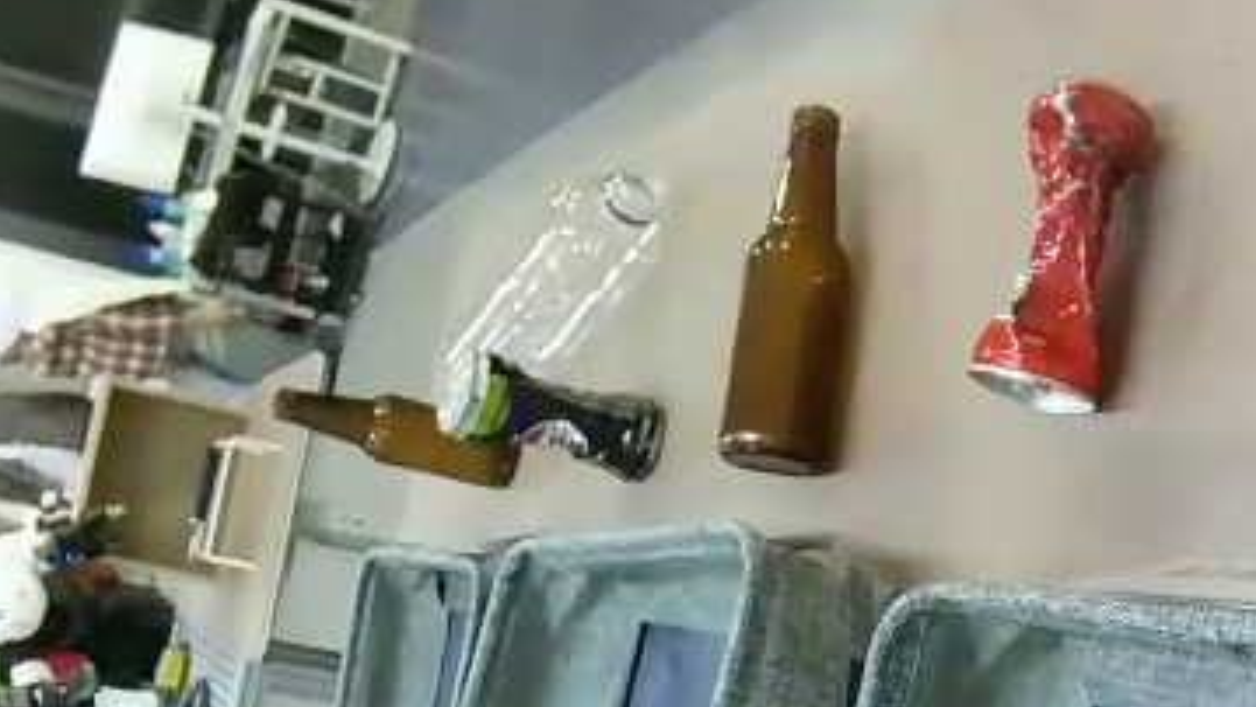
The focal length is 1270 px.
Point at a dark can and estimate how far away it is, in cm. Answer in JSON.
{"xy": [495, 400], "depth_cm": 75.2}
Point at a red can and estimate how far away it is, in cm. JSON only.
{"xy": [1093, 134], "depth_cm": 44.9}
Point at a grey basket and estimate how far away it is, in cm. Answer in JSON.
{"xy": [991, 680], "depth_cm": 45.7}
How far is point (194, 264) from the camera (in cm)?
486.0
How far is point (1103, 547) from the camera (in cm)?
46.1
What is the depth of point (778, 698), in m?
0.494
